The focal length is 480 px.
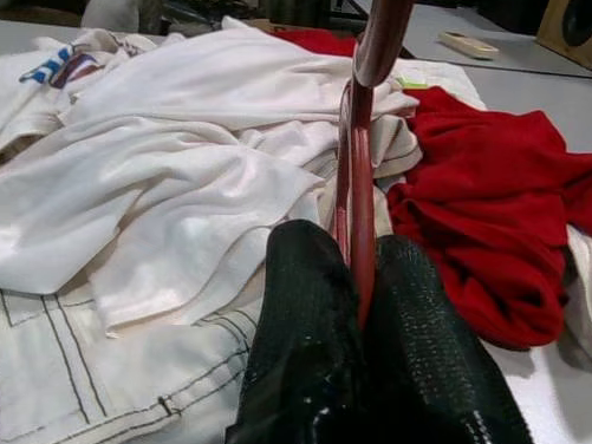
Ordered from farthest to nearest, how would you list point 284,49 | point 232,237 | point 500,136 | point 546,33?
point 546,33 > point 284,49 > point 500,136 > point 232,237

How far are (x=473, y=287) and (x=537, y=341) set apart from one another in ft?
0.142

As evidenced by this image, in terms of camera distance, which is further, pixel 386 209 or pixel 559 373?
pixel 386 209

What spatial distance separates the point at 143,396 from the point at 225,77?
20.0 centimetres

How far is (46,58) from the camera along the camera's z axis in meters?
0.364

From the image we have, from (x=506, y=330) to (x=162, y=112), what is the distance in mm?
225

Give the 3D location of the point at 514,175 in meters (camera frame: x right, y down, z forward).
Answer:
(0.136, -0.029, 0.293)

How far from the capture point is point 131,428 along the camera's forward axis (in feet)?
0.543

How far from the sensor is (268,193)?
0.242 m

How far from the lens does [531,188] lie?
11.47 inches

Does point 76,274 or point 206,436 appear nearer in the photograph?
point 206,436

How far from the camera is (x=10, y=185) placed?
0.262 meters

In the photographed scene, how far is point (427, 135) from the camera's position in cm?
36.0

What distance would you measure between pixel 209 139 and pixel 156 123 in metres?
0.029

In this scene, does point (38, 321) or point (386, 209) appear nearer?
point (38, 321)

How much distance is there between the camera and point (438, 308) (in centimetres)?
6.6

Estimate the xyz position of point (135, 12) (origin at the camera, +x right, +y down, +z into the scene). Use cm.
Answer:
(-41.9, -54.7, 125.5)

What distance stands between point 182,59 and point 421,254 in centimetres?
27.7

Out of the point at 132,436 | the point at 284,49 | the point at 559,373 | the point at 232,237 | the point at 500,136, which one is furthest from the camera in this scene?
the point at 284,49

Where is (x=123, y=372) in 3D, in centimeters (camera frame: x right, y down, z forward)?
(-6.6, 5.8, 18.8)

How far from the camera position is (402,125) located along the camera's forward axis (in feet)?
1.135

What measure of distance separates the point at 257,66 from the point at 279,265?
0.877ft

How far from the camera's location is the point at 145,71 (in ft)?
1.020
